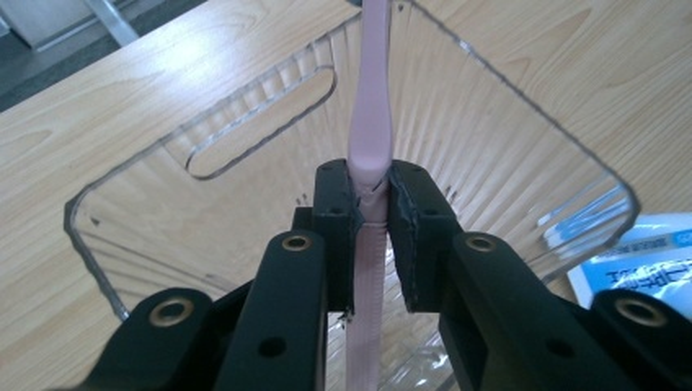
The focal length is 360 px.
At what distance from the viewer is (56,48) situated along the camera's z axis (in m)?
1.15

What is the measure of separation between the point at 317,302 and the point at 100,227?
63 mm

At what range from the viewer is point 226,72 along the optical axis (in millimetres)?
256

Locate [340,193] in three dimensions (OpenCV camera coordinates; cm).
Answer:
(-0.2, -0.1, 9.2)

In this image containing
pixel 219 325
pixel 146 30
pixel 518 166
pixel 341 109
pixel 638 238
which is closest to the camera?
pixel 219 325

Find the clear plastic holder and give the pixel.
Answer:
(508,163)

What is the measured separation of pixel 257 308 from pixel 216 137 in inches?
7.62

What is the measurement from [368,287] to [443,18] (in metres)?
0.24

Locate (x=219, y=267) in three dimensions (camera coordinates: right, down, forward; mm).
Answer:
(-69, 39, 193)

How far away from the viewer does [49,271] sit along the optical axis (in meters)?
0.20

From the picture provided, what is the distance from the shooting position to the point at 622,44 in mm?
245

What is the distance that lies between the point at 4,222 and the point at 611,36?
0.42 metres

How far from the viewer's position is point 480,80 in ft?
0.79

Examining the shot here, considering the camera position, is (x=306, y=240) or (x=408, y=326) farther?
(x=408, y=326)

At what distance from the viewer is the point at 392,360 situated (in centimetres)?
16.7

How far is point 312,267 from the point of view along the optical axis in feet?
0.23

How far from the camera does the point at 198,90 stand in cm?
25.0

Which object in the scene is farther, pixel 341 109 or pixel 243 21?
pixel 243 21

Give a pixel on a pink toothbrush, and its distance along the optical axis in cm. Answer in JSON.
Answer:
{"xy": [371, 137], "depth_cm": 9.4}
